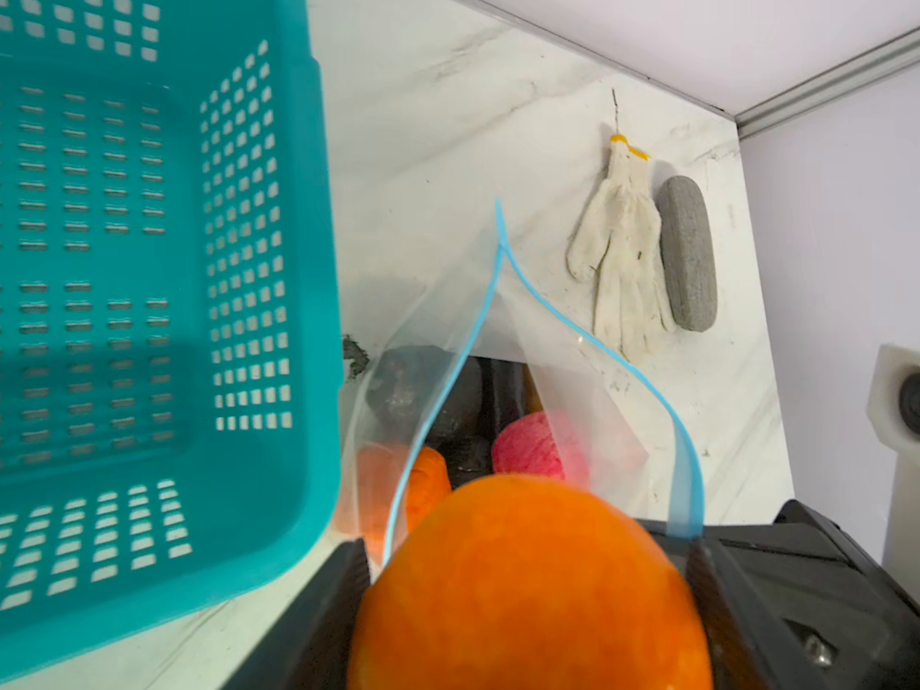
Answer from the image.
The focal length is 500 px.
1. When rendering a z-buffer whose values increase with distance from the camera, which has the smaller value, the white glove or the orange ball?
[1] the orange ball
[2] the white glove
[1] the orange ball
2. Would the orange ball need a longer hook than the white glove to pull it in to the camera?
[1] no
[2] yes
[1] no
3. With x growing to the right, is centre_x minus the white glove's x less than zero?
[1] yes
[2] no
[1] yes
